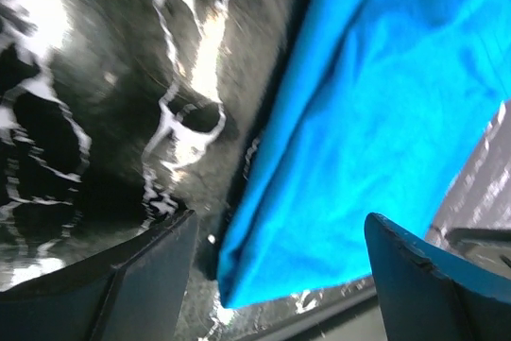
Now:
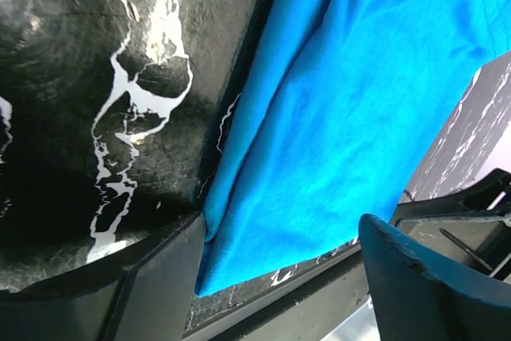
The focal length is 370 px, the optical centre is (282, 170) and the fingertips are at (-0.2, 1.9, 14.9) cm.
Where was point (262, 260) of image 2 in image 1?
[284, 280]
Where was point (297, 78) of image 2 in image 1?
[312, 117]
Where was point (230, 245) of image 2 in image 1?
[253, 263]
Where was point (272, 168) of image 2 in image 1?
[292, 196]
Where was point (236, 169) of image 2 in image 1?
[259, 195]
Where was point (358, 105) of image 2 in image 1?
[373, 141]
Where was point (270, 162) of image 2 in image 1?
[290, 190]
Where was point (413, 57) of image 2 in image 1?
[425, 98]
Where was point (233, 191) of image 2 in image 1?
[257, 214]
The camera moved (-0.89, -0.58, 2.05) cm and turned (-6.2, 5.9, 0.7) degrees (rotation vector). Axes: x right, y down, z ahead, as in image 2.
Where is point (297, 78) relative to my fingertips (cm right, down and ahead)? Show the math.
In image 1: (312, 117)
Lens distortion: small
Without the rotation = (312, 117) rotated by (6.2, -5.9, -0.7) degrees = (273, 75)
Disparity in x = 273 − 297 = -24 px
Pixels from centre = 273 − 282 = -9 px
Depth = (focal length × move right − pixels from centre × move ahead) ÷ disparity = (370 × (-0.89) − (-9) × 2.05) ÷ (-24) = (-329.3 − (-18.45)) ÷ (-24) = -310.85 ÷ (-24) = 13.0 cm
Right of the camera = (x − centre x) × depth ÷ focal length = (297 − 282) × 13.0 ÷ 370 = 0.5 cm
Down from the camera = (y − centre y) × depth ÷ focal length = (78 − 170) × 13.0 ÷ 370 = -3.2 cm
Offset = (right, down, depth) − fingertips = (0.5, -3.2, 13.0) − (-0.2, 1.9, 14.9) = (0.7, -5.1, -1.9) cm
Between the fingers? no
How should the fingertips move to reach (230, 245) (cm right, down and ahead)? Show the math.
In image 1: (253, 263)
Lens distortion: small
Without the rotation = (253, 263) rotated by (6.2, -5.9, -0.7) degrees = (216, 223)
Disparity in y = 223 − 245 = -22 px
Pixels from centre = 223 − 170 = 53 px
Depth = (focal length × move down − pixels from centre × move ahead) ÷ disparity = (370 × (-0.58) − 53 × 2.05) ÷ (-22) = (-214.6 − 108.65) ÷ (-22) = -323.25 ÷ (-22) = 14.7 cm
Right of the camera = (x − centre x) × depth ÷ focal length = (230 − 282) × 14.7 ÷ 370 = -2.1 cm
Down from the camera = (y − centre y) × depth ÷ focal length = (245 − 170) × 14.7 ÷ 370 = 3.0 cm
Offset = (right, down, depth) − fingertips = (-2.1, 3.0, 14.7) − (-0.2, 1.9, 14.9) = (-1.9, 1.1, -0.2) cm
Between the fingers? yes
